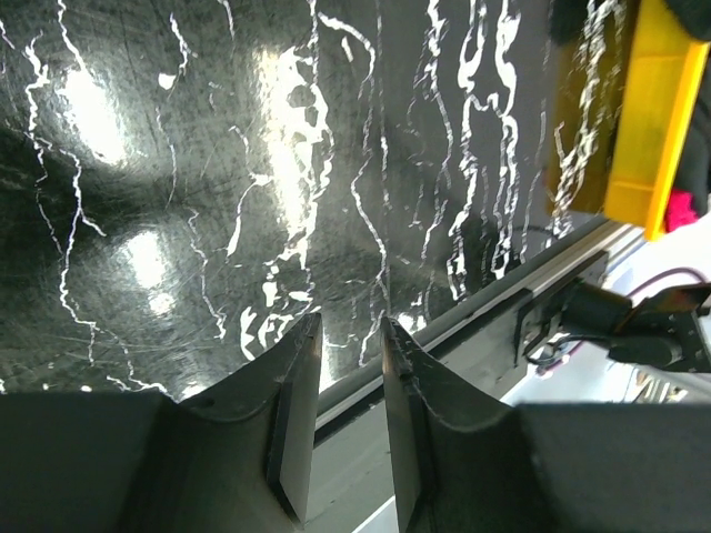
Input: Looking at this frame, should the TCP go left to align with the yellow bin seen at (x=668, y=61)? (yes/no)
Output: no
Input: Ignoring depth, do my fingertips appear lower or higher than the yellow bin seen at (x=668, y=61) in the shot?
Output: lower
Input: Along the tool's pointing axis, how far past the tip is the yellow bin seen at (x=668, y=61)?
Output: approx. 316 mm
